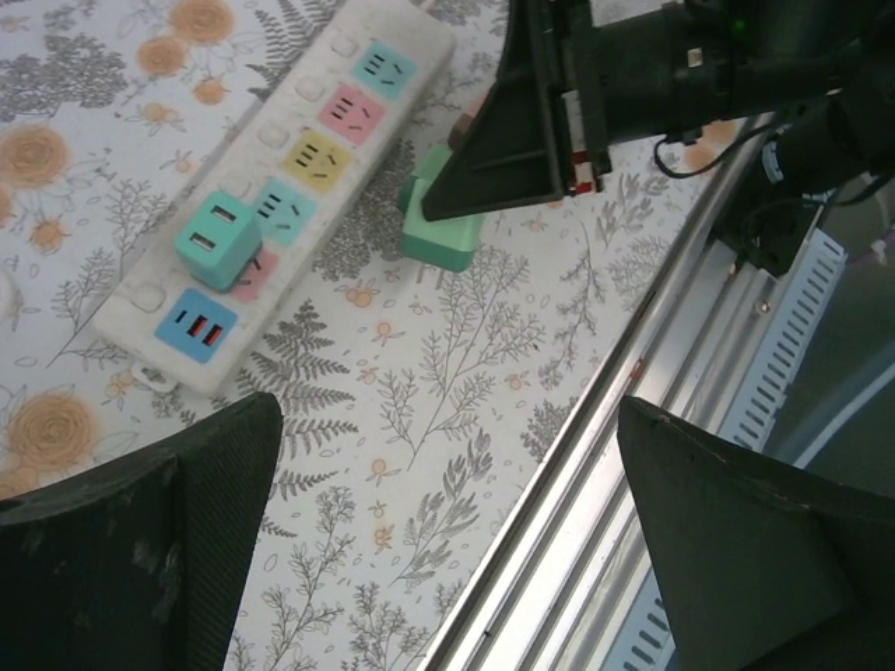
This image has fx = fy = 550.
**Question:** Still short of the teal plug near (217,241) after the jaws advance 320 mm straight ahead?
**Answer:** no

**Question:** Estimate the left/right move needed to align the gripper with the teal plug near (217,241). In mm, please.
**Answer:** left: 117

